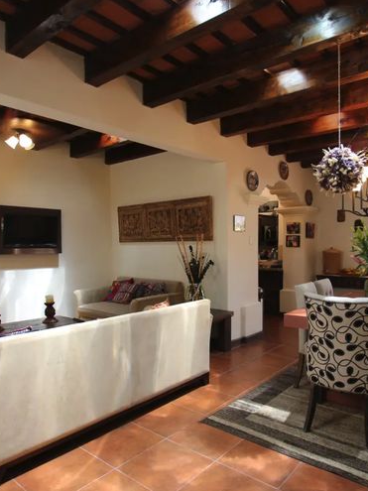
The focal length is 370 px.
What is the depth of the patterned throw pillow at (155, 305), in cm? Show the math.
Opposite edges: (143, 308), (169, 302)
Actual size ~ 23.6 cm
Size in pixels = sqrt((169 - 143)**2 + (308 - 302)**2) = 27 px
Depth = focal length * actual size / size in pixels = 370 * 23.6 / 27 = 323.4 cm
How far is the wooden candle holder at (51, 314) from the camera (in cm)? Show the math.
Opposite edges: (49, 302), (50, 326)
Actual size ~ 26.9 cm
Size in pixels = sqrt((50 - 49)**2 + (326 - 302)**2) = 24 px
Depth = focal length * actual size / size in pixels = 370 * 26.9 / 24 = 414.7 cm
